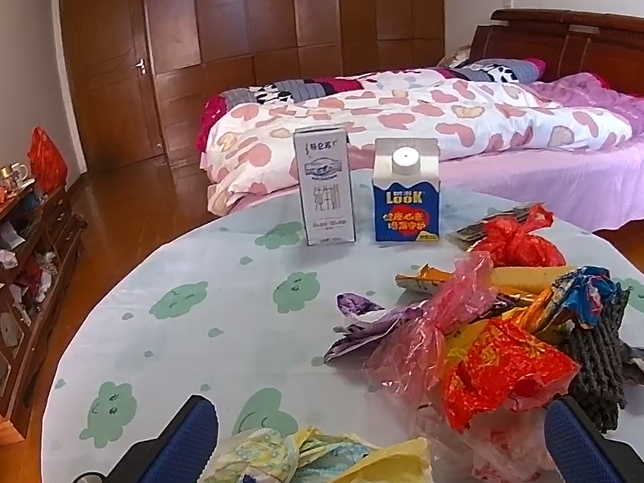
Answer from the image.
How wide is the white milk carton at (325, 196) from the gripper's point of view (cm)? Side to side, the width of the white milk carton at (325, 196) is about 5.6 cm.
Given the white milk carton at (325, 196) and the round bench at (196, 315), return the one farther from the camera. Seen from the camera, of the white milk carton at (325, 196) and the round bench at (196, 315) the further one is the white milk carton.
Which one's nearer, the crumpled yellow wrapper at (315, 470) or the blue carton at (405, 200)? Depth-wise, of the crumpled yellow wrapper at (315, 470) and the blue carton at (405, 200), the nearer is the crumpled yellow wrapper.
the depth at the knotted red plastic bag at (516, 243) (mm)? In camera coordinates, the knotted red plastic bag at (516, 243) has a depth of 370 mm.
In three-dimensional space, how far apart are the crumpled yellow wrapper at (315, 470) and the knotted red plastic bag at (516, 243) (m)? From the crumpled yellow wrapper at (315, 470) to the knotted red plastic bag at (516, 243) it is 0.275 m.
